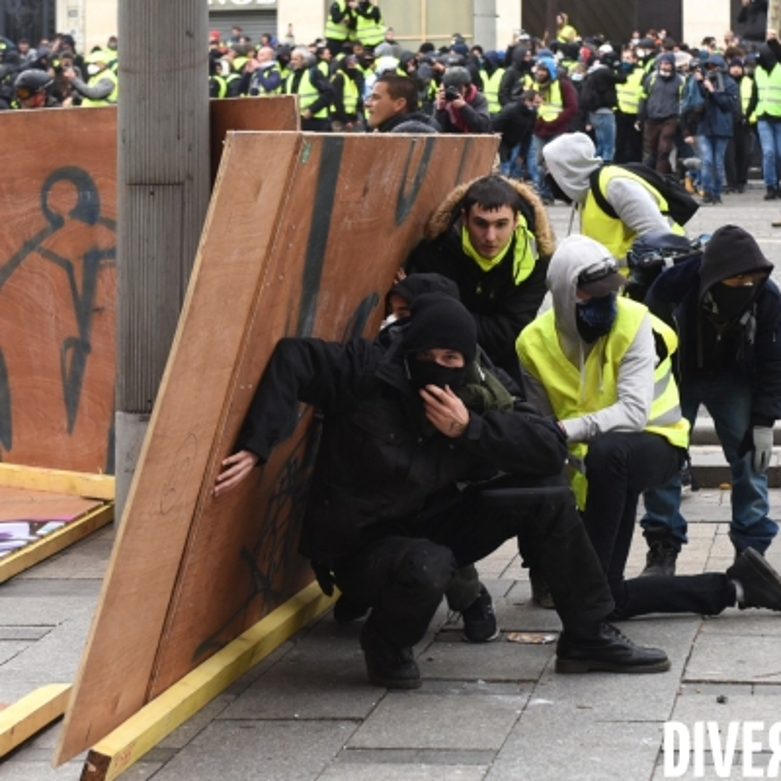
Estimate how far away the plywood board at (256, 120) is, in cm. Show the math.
Edges: (209, 129), (299, 128)
True span ≈ 29.0 cm
Span in pixels = √((299 − 209)² + (129 − 128)²) = 90 px
Focal length ≈ 2020 px
Depth = focal length × true span / span in pixels = 2020 × 29.0 / 90 = 650.9 cm
